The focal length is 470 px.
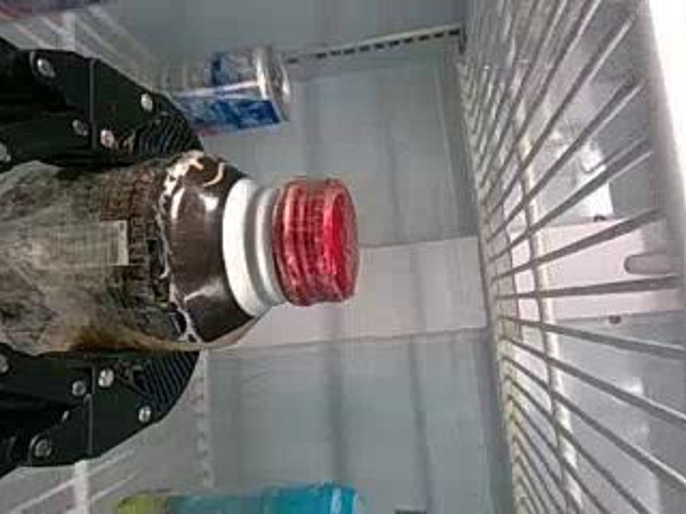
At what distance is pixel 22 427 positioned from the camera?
0.109 m

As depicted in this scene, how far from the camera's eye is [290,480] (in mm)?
452

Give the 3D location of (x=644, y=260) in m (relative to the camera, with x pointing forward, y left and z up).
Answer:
(0.383, -0.255, -0.003)

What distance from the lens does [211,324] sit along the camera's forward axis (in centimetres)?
13.6

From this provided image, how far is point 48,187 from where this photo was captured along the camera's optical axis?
0.141m

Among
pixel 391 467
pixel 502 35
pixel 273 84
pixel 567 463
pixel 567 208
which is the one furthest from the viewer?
pixel 391 467

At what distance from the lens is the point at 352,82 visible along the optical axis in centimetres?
47.2

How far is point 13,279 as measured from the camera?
0.451 feet

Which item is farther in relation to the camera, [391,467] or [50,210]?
[391,467]

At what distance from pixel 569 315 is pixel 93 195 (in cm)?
37.3

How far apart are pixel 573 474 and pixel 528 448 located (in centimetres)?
16.0

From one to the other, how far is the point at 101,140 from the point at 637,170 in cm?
43.8

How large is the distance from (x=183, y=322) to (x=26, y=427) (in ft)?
0.138

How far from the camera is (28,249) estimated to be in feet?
0.444

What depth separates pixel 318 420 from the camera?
0.451 meters

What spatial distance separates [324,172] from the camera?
1.545ft

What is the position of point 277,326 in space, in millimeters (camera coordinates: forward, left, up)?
(447, 62, -67)

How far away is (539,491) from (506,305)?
0.461 ft

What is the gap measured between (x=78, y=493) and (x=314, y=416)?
21.6 cm

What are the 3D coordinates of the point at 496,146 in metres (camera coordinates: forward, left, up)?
(0.335, -0.112, 0.080)

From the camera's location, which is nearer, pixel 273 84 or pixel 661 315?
pixel 273 84

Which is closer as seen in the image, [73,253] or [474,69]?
[73,253]

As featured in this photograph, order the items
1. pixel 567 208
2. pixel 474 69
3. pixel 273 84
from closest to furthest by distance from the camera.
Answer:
pixel 567 208 < pixel 273 84 < pixel 474 69
